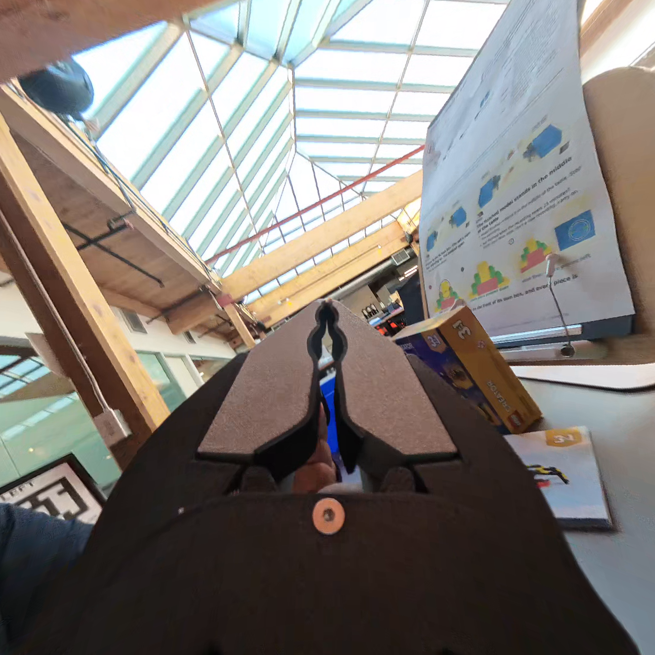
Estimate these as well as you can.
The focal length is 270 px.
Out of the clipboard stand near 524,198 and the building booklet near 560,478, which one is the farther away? The clipboard stand, it's more distant.
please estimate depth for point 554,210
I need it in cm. Somewhere near 25.9 centimeters.
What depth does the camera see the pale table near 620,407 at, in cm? It's about 24.6 centimeters away.
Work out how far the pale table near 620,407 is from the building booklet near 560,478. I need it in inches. It's about 3.9 inches.
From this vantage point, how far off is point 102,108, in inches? Point 102,108 sits about 116.2 inches away.
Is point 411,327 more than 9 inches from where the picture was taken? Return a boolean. true
